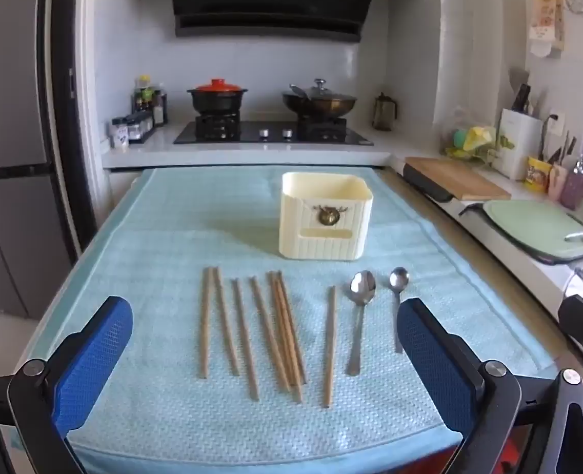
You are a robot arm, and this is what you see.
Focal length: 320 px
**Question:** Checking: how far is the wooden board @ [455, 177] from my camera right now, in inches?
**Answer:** 32.7 in.

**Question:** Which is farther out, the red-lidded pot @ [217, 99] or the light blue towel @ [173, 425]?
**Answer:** The red-lidded pot.

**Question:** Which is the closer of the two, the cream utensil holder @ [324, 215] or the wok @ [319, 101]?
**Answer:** The cream utensil holder.

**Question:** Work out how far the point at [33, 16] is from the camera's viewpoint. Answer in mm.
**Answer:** 563 mm.

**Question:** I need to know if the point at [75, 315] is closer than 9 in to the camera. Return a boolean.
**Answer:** False

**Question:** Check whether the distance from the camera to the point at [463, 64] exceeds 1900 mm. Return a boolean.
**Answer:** False

